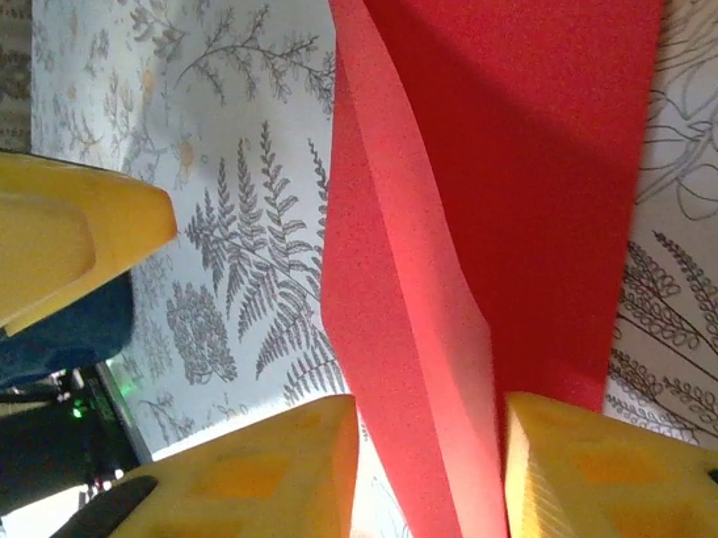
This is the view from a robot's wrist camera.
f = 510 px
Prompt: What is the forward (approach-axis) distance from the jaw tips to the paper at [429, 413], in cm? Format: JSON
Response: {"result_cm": 3.4}

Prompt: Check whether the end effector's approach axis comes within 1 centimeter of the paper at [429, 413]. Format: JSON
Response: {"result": false}

